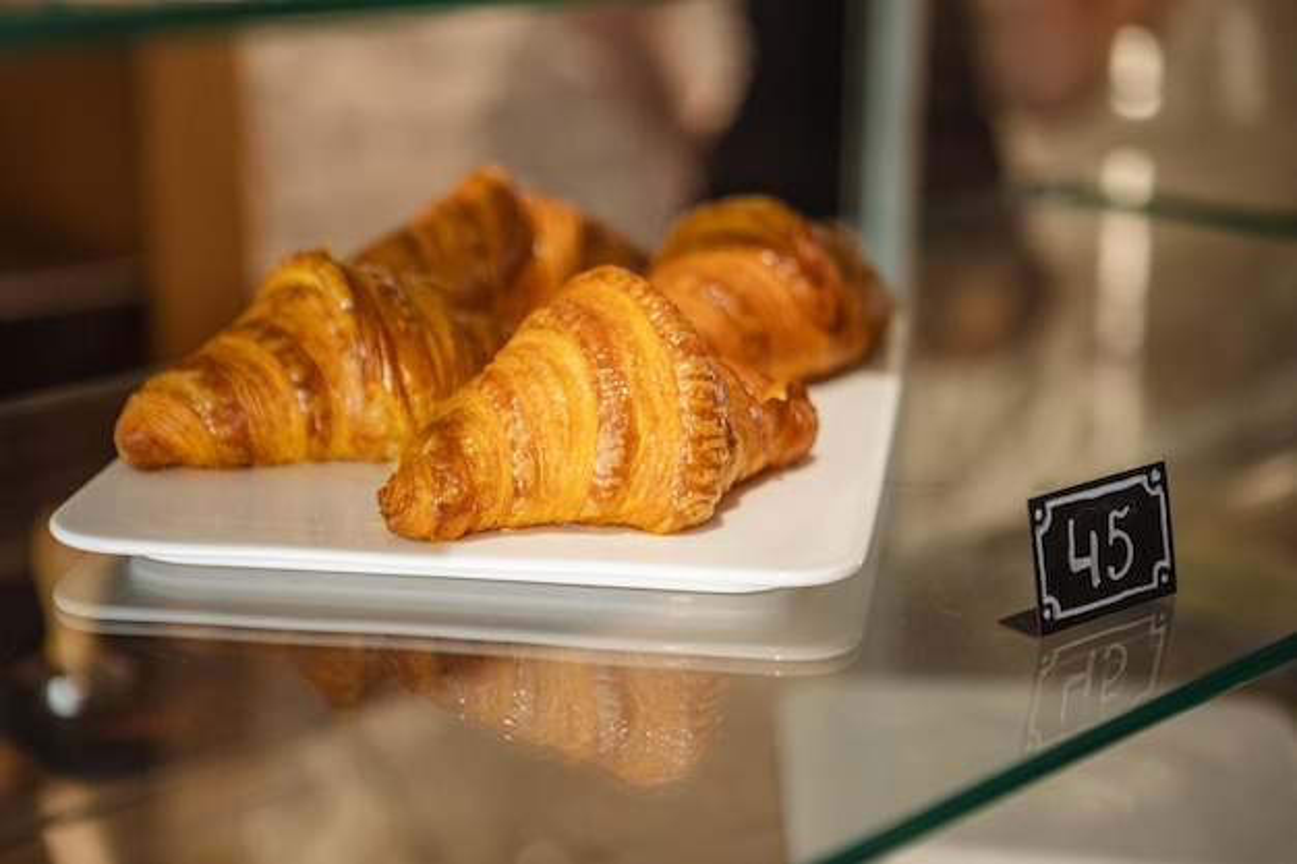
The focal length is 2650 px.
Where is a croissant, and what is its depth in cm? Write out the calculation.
Location: (595, 423)
Opposite edges: (380, 490), (802, 386)
Size in pixels = √((802 − 380)² + (490 − 386)²) = 435 px
Physical size ≈ 13.3 cm
Depth = focal length × physical size ÷ size in pixels = 2650 × 13.3 ÷ 435 = 81.0 cm
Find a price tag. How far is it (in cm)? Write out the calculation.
Location: (1101, 548)
Opposite edges: (1036, 628), (1165, 465)
Size in pixels = √((1165 − 1036)² + (628 − 465)²) = 208 px
Physical size ≈ 6.2 cm
Depth = focal length × physical size ÷ size in pixels = 2650 × 6.2 ÷ 208 = 79.0 cm
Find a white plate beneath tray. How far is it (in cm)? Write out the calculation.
Location: (361, 543)
Opposite edges: (56, 537), (877, 506)
Size in pixels = √((877 − 56)² + (537 − 506)²) = 822 px
Physical size ≈ 25.3 cm
Depth = focal length × physical size ÷ size in pixels = 2650 × 25.3 ÷ 822 = 81.6 cm
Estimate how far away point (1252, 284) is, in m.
1.150
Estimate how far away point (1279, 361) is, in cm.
106.7
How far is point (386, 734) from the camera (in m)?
0.736
